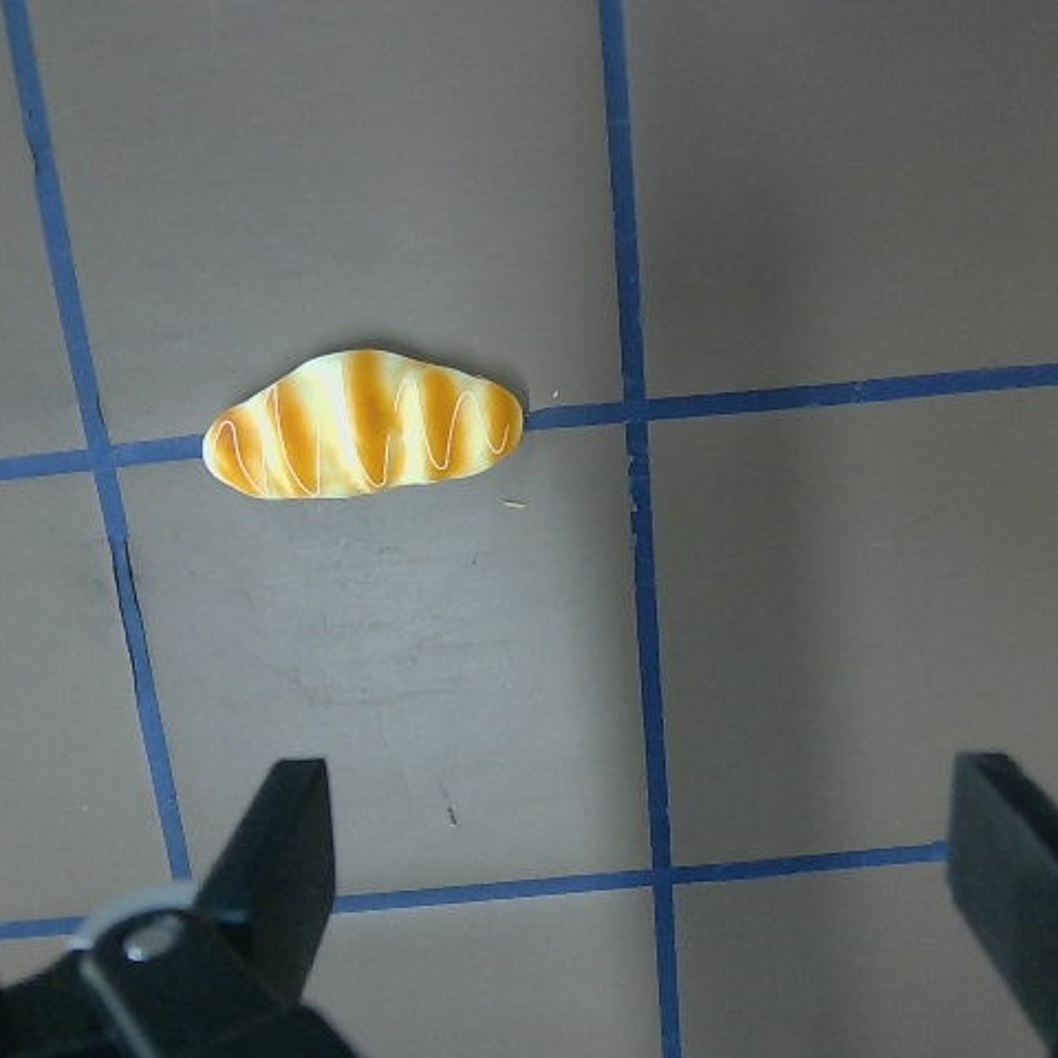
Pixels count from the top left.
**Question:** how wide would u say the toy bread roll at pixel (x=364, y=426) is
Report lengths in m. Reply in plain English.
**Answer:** The true width of the toy bread roll at pixel (x=364, y=426) is 0.059 meters.

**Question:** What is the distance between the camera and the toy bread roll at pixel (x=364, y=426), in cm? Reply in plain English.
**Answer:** Looking through the camera, the toy bread roll at pixel (x=364, y=426) is about 42.8 centimeters away.

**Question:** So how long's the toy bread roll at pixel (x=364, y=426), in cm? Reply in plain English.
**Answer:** The actual length of the toy bread roll at pixel (x=364, y=426) is close to 13.5 centimeters.

